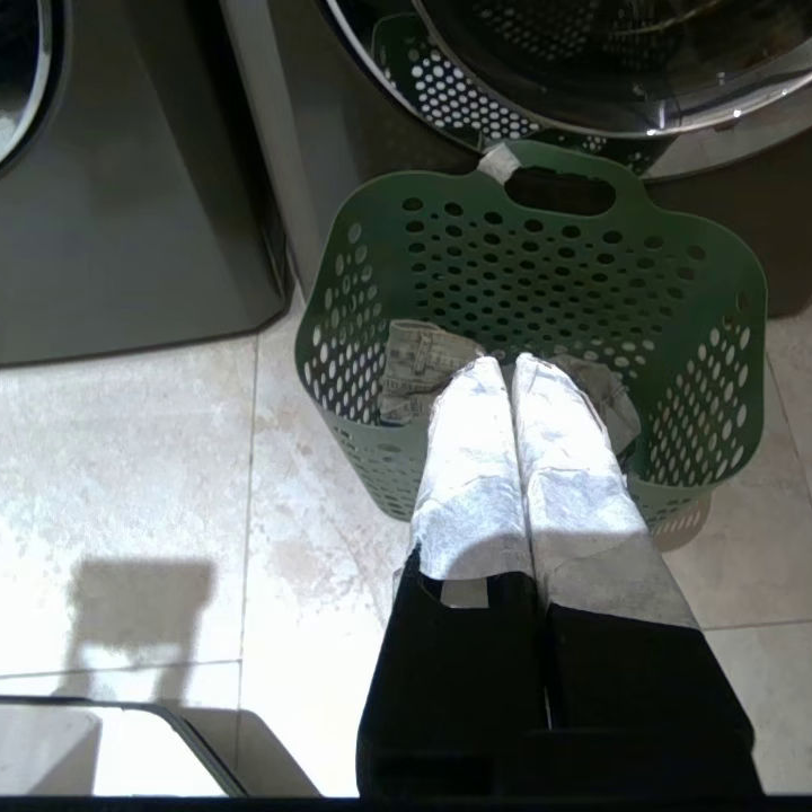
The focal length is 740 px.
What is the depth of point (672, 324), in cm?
77.3
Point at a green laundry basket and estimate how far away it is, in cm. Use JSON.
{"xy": [628, 285], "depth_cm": 75.4}
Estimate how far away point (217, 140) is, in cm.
69.3
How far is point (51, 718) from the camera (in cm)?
52.3
